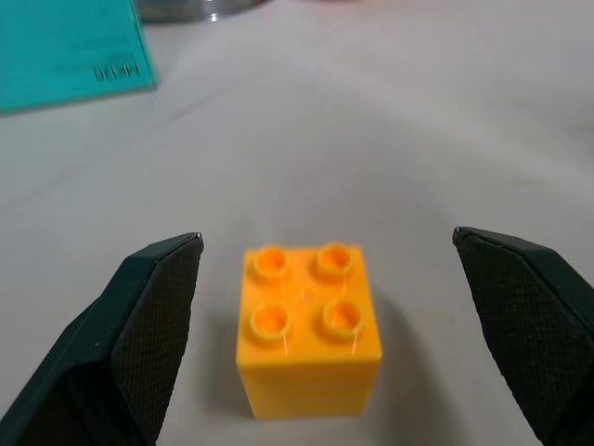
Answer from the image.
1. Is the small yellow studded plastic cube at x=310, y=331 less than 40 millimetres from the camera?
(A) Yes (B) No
B
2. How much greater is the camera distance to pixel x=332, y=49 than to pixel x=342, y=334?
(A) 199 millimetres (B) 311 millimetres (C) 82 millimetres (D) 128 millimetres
A
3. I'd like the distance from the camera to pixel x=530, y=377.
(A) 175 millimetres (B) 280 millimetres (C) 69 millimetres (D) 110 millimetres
C
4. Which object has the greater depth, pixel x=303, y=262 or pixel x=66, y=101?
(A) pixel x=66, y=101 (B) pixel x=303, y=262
A
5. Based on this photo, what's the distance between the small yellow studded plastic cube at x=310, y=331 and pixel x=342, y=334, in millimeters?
8 millimetres
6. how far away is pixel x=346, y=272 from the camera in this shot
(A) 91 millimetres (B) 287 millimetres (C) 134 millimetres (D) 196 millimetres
A
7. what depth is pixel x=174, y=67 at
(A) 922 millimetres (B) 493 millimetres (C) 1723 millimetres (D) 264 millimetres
D
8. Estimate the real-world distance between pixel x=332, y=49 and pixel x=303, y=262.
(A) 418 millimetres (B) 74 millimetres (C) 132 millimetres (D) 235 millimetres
D
